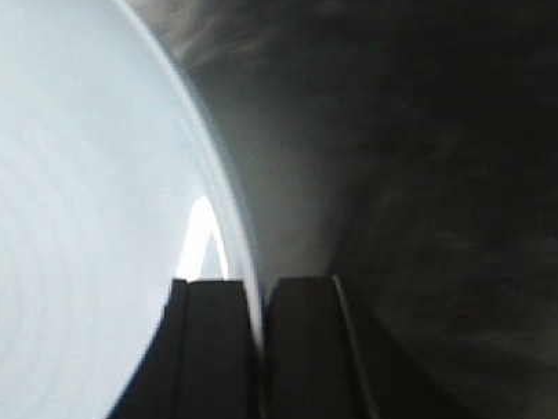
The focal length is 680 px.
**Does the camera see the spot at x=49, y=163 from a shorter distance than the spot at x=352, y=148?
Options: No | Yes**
Yes

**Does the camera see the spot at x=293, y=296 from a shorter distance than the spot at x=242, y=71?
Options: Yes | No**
Yes

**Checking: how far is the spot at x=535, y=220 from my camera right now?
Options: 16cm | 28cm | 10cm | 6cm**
28cm

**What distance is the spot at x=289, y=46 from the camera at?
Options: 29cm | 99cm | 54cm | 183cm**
29cm

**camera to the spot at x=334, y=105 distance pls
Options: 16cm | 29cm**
29cm

